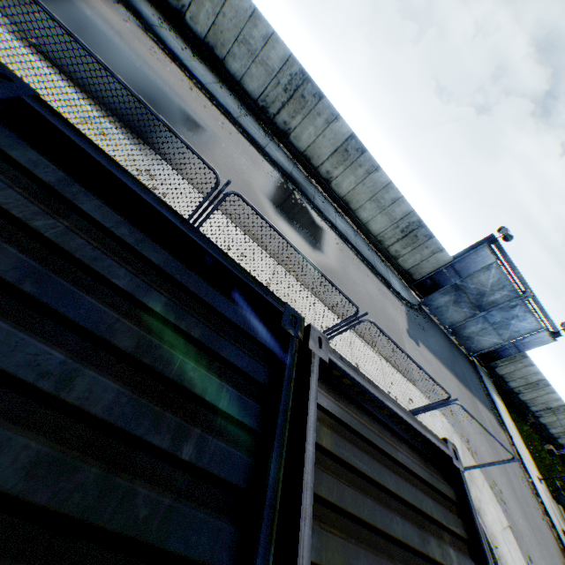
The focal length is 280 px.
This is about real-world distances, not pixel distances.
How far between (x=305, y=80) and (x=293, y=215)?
7.79 metres

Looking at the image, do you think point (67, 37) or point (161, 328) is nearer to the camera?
point (161, 328)

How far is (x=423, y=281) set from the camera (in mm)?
20672

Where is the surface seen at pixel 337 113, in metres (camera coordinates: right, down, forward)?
(3.00, -9.18, 15.34)

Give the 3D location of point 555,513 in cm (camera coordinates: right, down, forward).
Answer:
(1622, 1370, 1677)

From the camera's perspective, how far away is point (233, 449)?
151 cm

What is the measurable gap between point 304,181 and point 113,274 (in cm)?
1582

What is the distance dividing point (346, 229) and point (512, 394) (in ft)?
81.7

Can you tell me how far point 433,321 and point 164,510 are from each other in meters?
24.2

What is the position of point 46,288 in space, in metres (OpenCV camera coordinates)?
(-1.07, 0.03, 1.28)

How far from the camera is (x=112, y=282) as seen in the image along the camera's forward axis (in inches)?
60.1

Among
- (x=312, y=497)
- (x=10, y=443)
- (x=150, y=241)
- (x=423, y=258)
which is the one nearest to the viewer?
(x=10, y=443)

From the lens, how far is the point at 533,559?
11414 mm

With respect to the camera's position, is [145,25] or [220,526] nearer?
[220,526]

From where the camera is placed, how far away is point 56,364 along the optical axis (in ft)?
3.82

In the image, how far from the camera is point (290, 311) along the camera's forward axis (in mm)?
2402

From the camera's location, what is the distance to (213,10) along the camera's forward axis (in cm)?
1355

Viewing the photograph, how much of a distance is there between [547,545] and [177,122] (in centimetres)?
2453

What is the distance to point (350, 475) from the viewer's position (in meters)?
2.07

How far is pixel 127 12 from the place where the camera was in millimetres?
11516

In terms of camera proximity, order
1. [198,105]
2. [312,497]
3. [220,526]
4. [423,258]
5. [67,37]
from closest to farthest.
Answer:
1. [220,526]
2. [312,497]
3. [67,37]
4. [198,105]
5. [423,258]

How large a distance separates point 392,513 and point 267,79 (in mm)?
17872

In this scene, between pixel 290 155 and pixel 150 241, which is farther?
pixel 290 155
